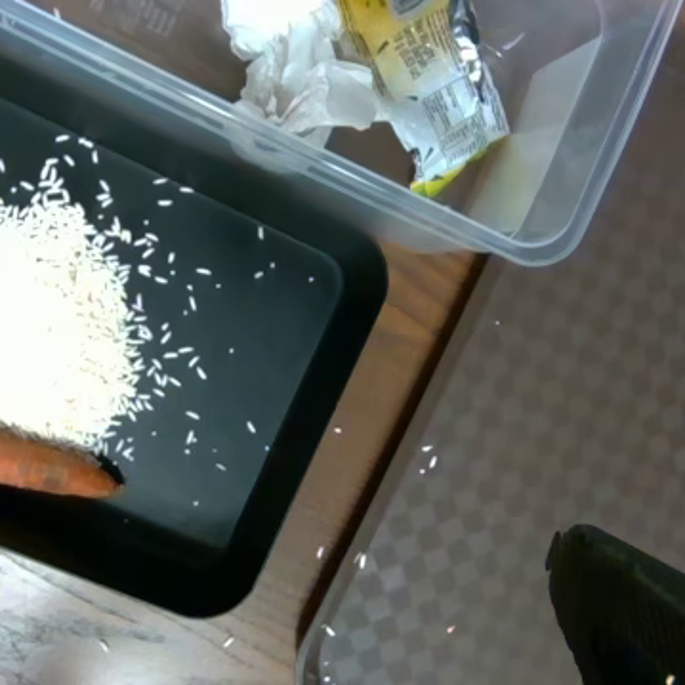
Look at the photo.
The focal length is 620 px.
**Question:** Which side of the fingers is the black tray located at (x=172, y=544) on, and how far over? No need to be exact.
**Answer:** 4 cm to the left or so.

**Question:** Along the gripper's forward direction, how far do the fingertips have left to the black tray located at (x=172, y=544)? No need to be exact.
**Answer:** Close to 16 cm.

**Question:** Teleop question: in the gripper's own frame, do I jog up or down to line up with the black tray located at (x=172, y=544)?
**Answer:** It's down.

